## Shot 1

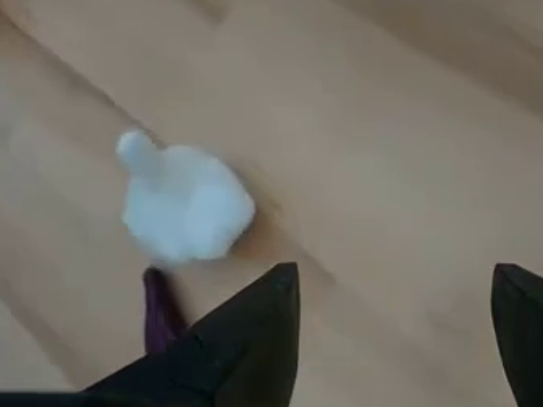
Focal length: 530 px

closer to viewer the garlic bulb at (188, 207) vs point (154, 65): the garlic bulb at (188, 207)
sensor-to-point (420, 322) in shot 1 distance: 8.8 inches
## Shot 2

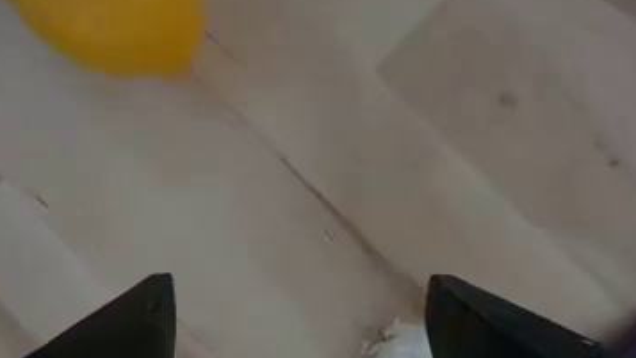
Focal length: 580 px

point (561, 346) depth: 3.1 inches
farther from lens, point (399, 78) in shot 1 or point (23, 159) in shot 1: point (23, 159) in shot 1
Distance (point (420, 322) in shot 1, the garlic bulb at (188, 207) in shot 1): 4.5 inches
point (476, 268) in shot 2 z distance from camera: 8.7 inches
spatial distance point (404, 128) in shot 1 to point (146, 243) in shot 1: 5.1 inches
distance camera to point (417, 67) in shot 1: 9.4 inches
